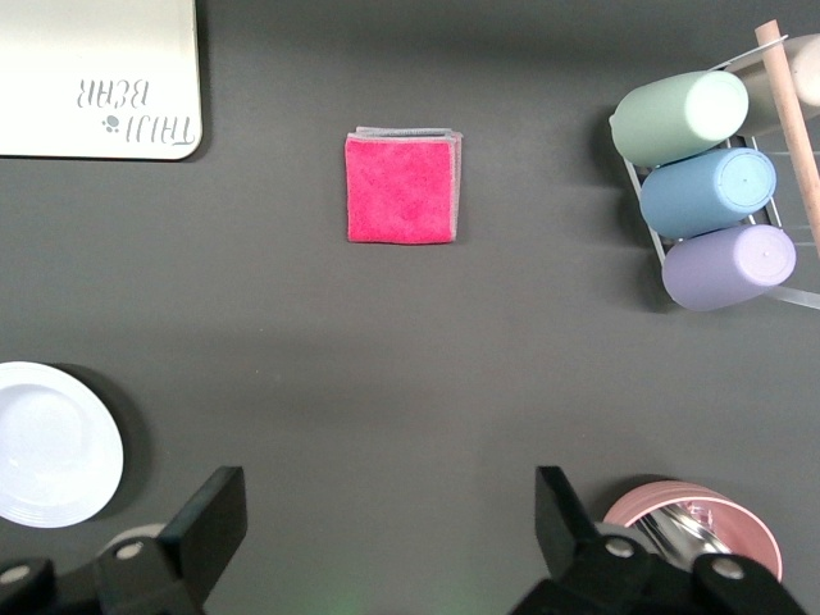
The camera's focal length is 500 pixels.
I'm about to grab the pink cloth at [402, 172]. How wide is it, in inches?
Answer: 4.8 inches
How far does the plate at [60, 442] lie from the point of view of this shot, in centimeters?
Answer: 63.2 centimeters
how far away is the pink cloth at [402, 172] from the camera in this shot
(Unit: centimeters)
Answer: 54.0 centimeters
